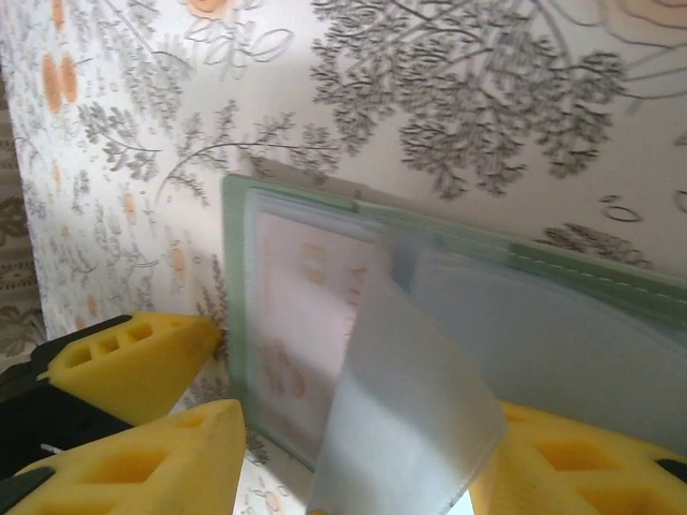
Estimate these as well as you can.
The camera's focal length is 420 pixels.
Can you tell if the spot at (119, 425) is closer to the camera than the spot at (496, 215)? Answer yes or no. no
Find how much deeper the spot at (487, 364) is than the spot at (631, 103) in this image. about 2.0 cm
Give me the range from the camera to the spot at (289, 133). about 13.6 cm
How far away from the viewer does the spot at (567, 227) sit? about 8.5 cm
